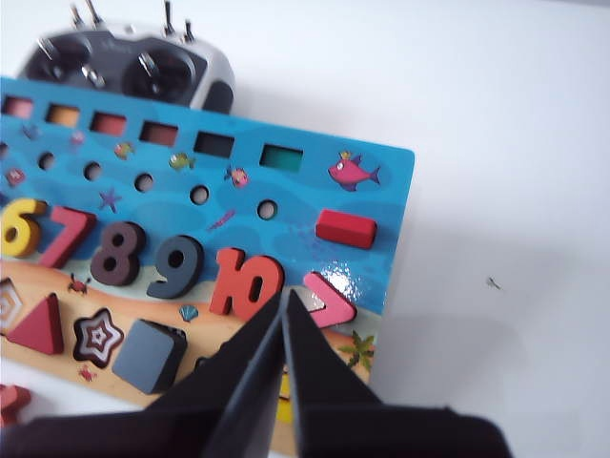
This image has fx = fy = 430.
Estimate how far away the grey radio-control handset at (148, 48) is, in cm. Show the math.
Physical span ≈ 13.9 cm
Opposite edges: (56, 32), (228, 62)
Span in the image = √((228 - 56)² + (62 - 32)²) = 175 px
Depth = focal length × physical span / span in the image = 430 × 13.9 / 175 = 34.2 cm
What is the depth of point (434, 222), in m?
0.296
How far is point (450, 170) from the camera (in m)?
0.316
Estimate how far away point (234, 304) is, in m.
0.240
